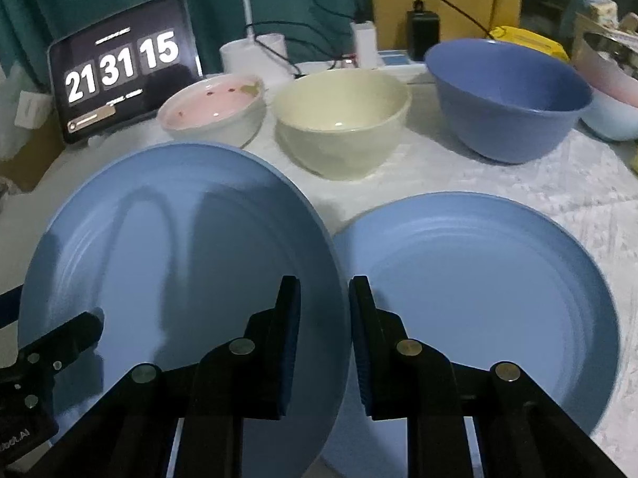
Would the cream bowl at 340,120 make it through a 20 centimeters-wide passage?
yes
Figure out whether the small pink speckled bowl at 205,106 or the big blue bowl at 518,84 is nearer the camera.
the big blue bowl
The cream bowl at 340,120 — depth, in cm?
32.9 centimeters
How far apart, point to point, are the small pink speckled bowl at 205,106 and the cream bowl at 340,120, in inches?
6.6 inches
